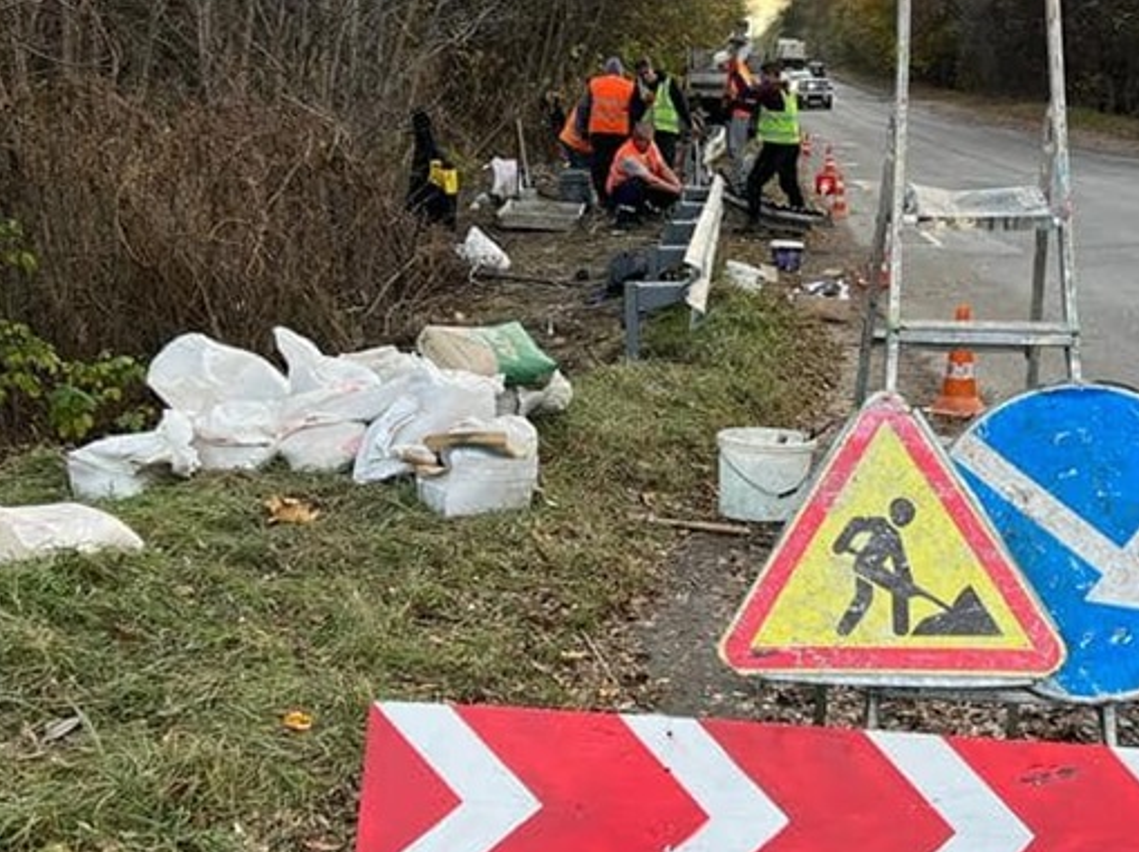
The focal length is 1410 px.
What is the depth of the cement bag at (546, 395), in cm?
667.2
